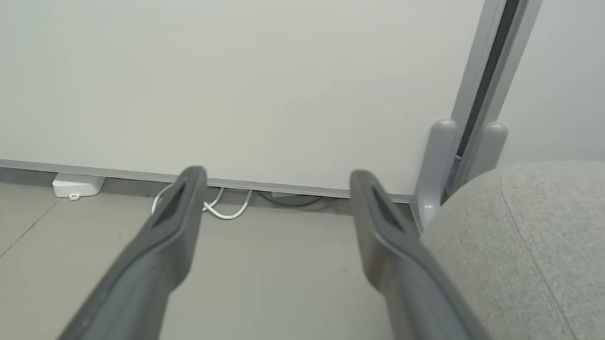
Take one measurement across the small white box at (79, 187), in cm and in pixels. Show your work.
Physical size ≈ 9.7 cm
Edges: (53, 185), (99, 189)
Apparent size = √((99 − 53)² + (189 − 185)²) = 46 px
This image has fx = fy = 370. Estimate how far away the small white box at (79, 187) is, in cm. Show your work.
Distance = focal length × physical size ÷ apparent size = 370 × 9.7 ÷ 46 = 78.0 cm
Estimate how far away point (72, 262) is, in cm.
63.7
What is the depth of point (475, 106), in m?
0.589
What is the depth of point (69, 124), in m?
0.692
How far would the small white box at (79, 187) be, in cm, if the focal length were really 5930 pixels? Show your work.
Distance = focal length × physical size ÷ apparent size = 5930 × 9.7 ÷ 46 = 1250.5 cm
